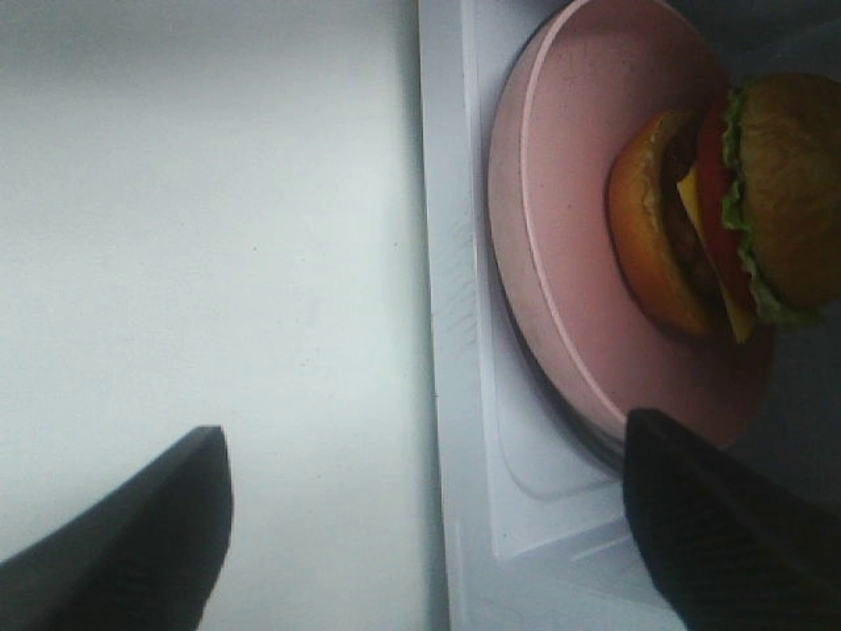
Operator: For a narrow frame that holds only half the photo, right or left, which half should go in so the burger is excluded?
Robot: Left.
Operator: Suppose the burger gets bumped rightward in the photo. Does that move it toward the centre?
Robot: No.
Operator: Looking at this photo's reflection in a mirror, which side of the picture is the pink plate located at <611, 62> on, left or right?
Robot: Left.
